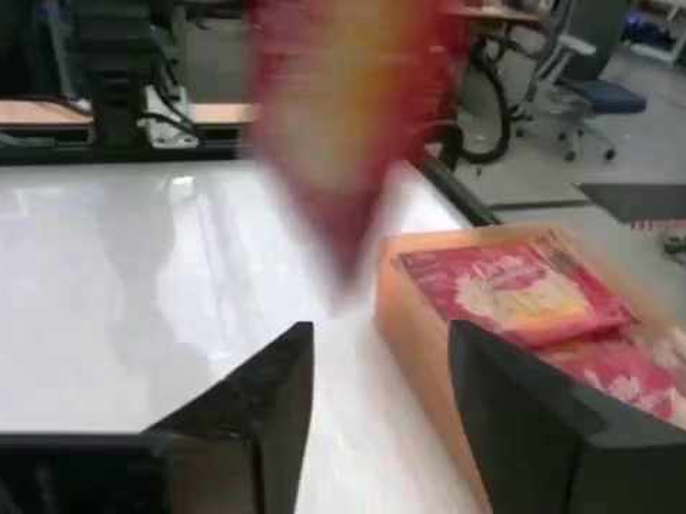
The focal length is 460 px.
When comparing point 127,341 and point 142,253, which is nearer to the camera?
point 127,341

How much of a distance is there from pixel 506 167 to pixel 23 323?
110.08 inches

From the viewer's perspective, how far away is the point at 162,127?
0.521 m

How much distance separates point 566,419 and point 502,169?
2.885 metres

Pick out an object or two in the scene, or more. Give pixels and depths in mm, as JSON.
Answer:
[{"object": "tray", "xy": [413, 309], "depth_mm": 307}]

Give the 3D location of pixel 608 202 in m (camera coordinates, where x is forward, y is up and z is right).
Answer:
(2.603, 0.309, 1.491)

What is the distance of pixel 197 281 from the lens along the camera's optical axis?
0.374m

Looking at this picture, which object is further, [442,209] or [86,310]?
[442,209]

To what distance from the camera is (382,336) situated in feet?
1.182

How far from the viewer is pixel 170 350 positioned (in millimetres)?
316

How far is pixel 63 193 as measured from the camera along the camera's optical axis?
43.6 centimetres

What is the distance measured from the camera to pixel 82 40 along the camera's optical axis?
420 mm

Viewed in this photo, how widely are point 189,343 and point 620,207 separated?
2.800m

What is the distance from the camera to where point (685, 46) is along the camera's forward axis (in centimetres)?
499.1

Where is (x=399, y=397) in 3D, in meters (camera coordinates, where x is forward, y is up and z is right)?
(0.317, -0.097, 0.039)

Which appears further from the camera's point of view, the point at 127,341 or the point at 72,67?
the point at 72,67

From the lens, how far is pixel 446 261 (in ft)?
1.107

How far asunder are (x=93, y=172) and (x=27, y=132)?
9.1 cm
